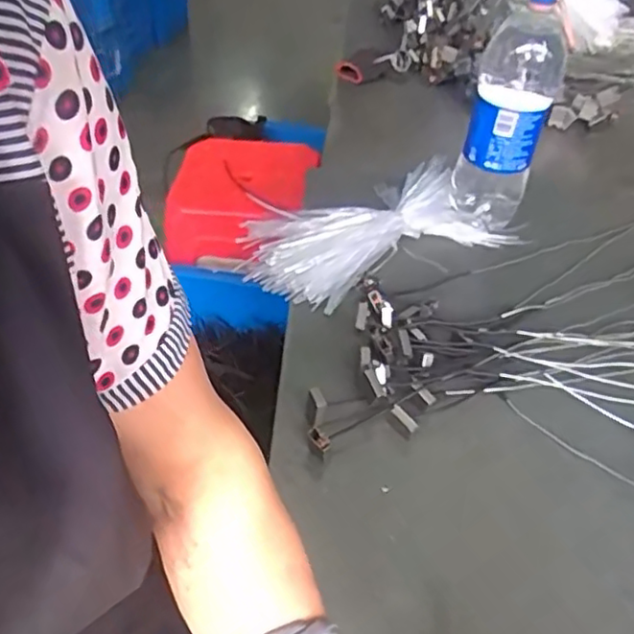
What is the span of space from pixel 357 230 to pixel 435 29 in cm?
74.7

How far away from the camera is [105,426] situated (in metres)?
0.257

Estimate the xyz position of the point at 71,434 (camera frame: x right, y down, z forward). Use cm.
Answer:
(-9.5, 4.5, 24.4)

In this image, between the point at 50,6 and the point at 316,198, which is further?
the point at 316,198

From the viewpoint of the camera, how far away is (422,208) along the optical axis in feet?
3.280

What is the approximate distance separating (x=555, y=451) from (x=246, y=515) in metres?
0.431

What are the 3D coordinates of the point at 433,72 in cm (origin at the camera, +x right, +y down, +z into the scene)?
(25.1, -52.8, 143.3)

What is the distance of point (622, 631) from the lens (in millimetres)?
525

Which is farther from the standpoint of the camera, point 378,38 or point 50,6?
point 378,38

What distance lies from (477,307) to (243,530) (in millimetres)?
546

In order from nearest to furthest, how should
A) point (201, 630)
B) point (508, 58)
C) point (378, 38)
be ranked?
point (201, 630) → point (508, 58) → point (378, 38)

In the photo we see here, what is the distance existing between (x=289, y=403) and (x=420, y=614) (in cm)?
26.4

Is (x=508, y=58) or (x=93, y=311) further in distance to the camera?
(x=508, y=58)

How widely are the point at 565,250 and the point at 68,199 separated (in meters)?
0.923

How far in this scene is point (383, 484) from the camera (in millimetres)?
641

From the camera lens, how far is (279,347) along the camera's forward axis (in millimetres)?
802

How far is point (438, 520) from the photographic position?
0.605 m

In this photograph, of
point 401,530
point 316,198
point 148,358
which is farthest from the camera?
point 316,198

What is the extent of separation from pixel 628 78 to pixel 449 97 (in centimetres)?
49.3

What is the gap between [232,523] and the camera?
367 mm

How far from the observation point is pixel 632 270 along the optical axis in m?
0.988

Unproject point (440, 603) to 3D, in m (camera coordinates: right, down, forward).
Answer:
(0.109, 0.253, 0.557)

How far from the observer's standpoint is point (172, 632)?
41.8 centimetres
